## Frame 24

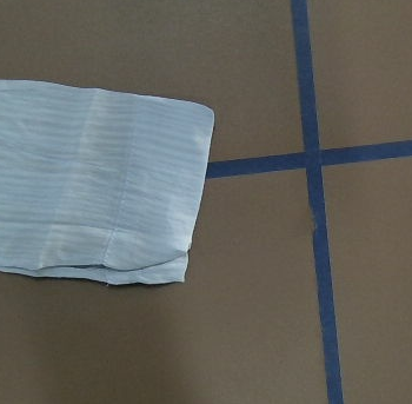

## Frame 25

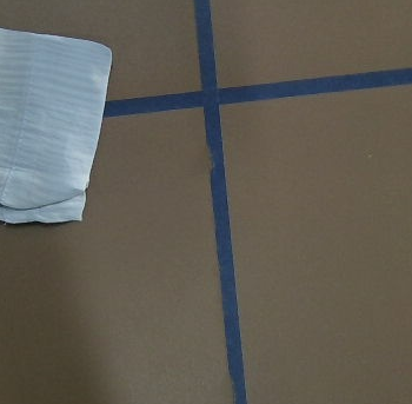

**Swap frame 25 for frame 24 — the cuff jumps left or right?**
right

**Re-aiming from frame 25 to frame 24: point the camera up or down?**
up

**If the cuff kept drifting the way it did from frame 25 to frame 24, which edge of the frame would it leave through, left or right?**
right

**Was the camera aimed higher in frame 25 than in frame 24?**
no

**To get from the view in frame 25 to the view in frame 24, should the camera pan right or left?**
left

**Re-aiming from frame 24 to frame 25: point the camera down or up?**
down

